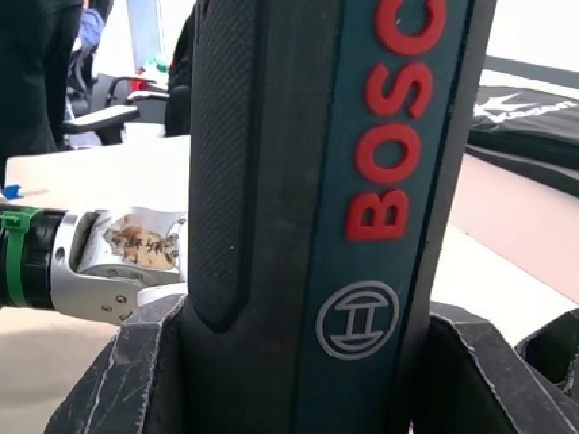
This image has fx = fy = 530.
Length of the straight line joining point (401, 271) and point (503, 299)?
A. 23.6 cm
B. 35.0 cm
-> B
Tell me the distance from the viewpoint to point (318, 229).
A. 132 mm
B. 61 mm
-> B
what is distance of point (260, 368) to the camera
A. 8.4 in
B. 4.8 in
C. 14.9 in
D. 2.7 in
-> D
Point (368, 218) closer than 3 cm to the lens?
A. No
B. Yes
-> A
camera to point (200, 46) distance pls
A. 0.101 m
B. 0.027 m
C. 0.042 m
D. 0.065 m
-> D
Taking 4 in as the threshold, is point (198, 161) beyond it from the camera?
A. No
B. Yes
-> A
